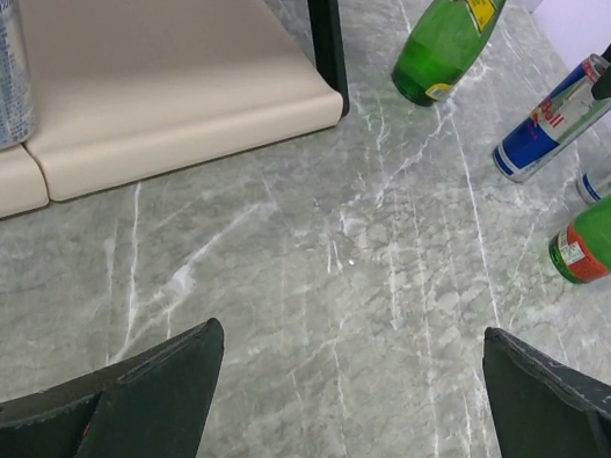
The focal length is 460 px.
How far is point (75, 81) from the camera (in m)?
0.270
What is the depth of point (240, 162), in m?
0.335
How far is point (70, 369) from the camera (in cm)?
22.4
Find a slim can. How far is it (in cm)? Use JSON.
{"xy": [571, 109], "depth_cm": 43.3}
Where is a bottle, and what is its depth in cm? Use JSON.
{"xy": [452, 31], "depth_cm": 41.8}
